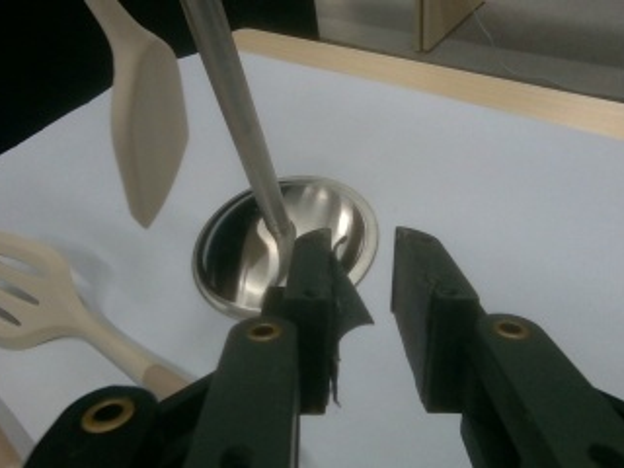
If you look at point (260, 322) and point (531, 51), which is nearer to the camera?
point (260, 322)

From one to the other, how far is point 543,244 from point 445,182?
9.2 centimetres

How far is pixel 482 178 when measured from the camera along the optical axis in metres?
0.34

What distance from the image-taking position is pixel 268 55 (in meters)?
0.59

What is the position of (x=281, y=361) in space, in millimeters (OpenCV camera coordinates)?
(-5, 19, 64)

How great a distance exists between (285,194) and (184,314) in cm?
13.0

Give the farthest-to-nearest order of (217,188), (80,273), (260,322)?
(217,188), (80,273), (260,322)

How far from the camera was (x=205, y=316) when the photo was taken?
0.30 metres

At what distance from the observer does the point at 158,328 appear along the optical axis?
1.000 feet

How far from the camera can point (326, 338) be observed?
7.9 centimetres

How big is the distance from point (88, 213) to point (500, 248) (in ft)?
1.19

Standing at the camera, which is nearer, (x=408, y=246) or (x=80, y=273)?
(x=408, y=246)

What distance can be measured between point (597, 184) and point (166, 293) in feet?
1.12

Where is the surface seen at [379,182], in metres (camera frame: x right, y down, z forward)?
(0.058, -0.044, 0.363)

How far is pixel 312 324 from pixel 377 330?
203 mm

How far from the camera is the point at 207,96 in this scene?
0.51 meters

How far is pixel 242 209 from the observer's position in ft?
1.19

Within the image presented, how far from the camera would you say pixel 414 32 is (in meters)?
1.82

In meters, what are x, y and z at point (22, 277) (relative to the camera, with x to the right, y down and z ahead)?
(-0.214, 0.033, 0.317)

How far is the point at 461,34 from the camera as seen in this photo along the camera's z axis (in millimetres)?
1849

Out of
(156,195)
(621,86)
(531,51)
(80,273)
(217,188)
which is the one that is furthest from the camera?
(531,51)

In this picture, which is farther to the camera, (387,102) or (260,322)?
(387,102)

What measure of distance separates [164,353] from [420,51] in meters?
1.86
